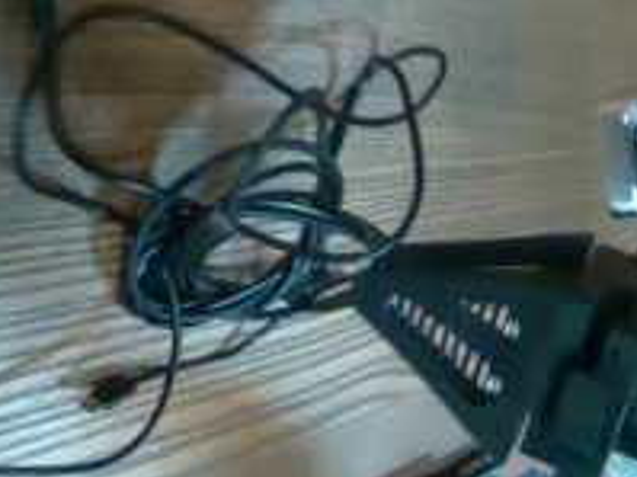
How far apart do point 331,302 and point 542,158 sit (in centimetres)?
18.2

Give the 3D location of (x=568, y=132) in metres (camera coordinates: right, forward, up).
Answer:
(0.143, 0.600, 0.062)

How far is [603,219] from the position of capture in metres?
0.706

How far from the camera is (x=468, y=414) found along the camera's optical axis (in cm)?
35.2

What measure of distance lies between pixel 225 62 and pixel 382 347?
8.99 inches

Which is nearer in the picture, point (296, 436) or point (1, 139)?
point (1, 139)

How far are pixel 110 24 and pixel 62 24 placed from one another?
0.71 inches

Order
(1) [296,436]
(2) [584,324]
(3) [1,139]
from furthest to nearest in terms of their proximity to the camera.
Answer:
(1) [296,436]
(2) [584,324]
(3) [1,139]

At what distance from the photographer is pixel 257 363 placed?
467 mm

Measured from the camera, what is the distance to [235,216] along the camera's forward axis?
0.397 metres

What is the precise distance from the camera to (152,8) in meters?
0.327

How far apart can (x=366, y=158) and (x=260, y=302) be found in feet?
0.259

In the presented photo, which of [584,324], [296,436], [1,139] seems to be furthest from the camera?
[296,436]

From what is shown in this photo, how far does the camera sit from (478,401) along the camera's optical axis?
0.351 m

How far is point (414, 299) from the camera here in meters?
0.362

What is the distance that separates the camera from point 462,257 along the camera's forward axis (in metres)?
0.381

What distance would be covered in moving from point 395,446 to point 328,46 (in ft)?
0.961

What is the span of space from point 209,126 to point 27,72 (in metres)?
0.086

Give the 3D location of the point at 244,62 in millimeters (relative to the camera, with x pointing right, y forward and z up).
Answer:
(-27, 368, 63)

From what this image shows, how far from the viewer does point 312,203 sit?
1.399 ft

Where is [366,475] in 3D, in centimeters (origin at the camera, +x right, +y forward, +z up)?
(2.7, 60.4, -13.4)
